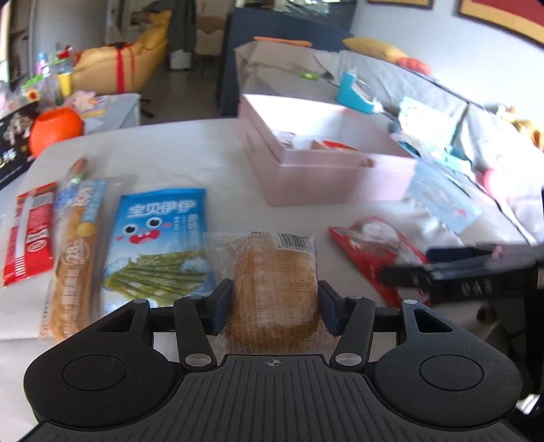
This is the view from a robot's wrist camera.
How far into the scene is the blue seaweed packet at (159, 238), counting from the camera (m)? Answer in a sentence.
The depth of the blue seaweed packet at (159, 238) is 0.186 m.
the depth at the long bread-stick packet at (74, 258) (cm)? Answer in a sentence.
The long bread-stick packet at (74, 258) is at a depth of 13.7 cm.
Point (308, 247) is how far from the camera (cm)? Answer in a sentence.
In camera coordinates, point (308, 247) has a depth of 14.7 cm.
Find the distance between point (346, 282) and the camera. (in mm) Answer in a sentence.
Along the camera's viewing axis, point (346, 282) is 207 mm out.
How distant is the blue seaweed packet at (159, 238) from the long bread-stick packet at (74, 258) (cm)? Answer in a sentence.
Going straight from the long bread-stick packet at (74, 258) to the blue seaweed packet at (159, 238) covers 7.1 cm.
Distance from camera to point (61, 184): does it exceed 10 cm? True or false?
true
